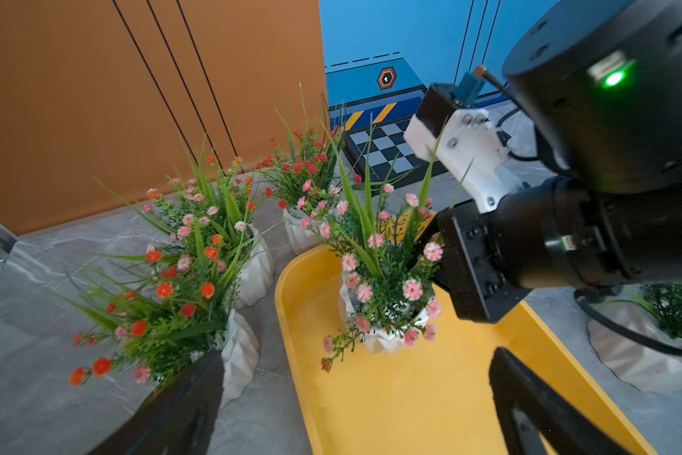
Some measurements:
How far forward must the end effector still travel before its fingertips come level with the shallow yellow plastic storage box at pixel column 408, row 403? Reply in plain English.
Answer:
Depth-wise, along the approach, the shallow yellow plastic storage box at pixel column 408, row 403 lies in front of the fingers by 11.6 centimeters.
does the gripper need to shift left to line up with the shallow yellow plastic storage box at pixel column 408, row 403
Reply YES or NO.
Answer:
NO
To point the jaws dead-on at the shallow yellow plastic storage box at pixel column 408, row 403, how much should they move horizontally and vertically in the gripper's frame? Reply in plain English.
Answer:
To center the shallow yellow plastic storage box at pixel column 408, row 403 on the tool axis, the gripper moves 5.6 centimeters to the right and 22.9 centimeters down.
